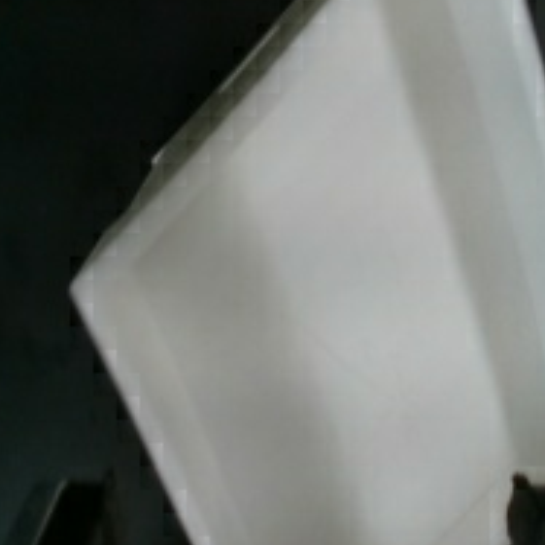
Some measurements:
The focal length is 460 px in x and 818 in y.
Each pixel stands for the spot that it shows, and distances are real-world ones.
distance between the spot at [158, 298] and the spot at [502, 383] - 7.0 inches
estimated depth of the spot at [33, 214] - 8.1 inches
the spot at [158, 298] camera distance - 8.5 inches
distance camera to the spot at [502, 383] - 9.4 inches
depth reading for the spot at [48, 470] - 8.8 inches
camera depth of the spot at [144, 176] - 8.3 inches
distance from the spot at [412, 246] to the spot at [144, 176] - 5.0 inches
